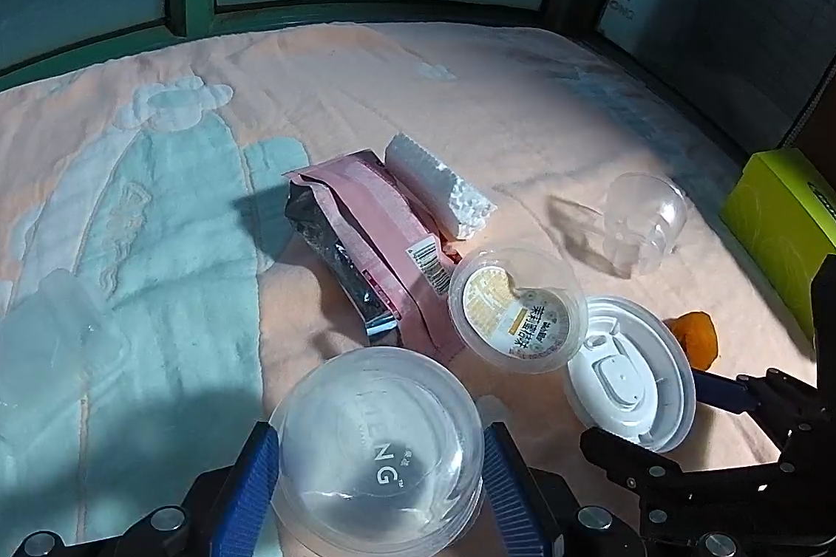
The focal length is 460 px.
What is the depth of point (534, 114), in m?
0.393
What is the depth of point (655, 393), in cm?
21.1
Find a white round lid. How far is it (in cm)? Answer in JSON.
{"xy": [630, 385], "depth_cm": 21.1}
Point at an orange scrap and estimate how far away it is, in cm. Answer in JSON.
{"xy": [696, 337], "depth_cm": 23.5}
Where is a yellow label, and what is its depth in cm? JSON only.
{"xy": [519, 311], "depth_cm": 21.1}
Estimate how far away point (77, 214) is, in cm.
23.7
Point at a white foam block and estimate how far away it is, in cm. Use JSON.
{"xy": [437, 185], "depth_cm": 22.4}
